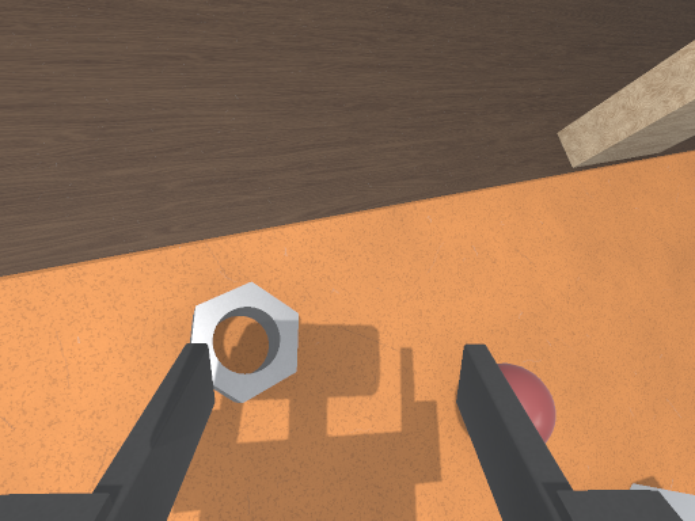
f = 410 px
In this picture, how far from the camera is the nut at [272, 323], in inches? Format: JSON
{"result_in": 6.4}
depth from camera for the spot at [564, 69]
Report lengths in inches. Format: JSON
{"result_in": 62.2}
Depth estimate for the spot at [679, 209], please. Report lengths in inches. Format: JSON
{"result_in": 12.9}
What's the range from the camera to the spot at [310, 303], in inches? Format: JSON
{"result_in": 7.4}
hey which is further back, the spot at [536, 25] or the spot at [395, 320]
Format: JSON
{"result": "spot at [536, 25]"}
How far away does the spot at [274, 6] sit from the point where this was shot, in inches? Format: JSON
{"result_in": 44.2}
